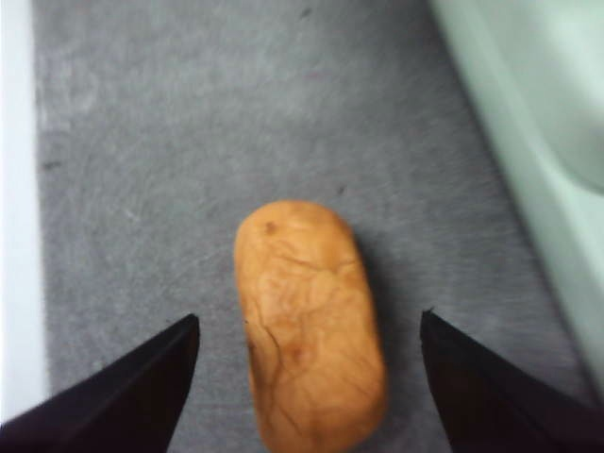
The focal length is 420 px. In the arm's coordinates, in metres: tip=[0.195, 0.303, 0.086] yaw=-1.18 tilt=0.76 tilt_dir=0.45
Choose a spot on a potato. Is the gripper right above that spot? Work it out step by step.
Potato: at (317, 372)
Where the gripper would land: (314, 334)
Offset right in the image ≈ 0.001 m
Offset up in the image ≈ -0.011 m
Image right, in the arm's axes = (cos(yaw), sin(yaw)) = (cos(-1.18), sin(-1.18)) = (0.381, -0.925)
Image up, in the arm's axes = (-sin(yaw), cos(yaw)) = (0.925, 0.381)
Move = offset right × image right + offset up × image up = 0.001 × (0.381, -0.925) + (-0.011) × (0.925, 0.381) = (-0.010, -0.005) m
Target = tip + move = (0.195, 0.303) + (-0.010, -0.005) = (0.185, 0.298) m
Length of the move = √((-0.010)² + (-0.005)²) = 0.011 m
Lined up (within 0.02 m)? 0.011 < 0.02, so yes
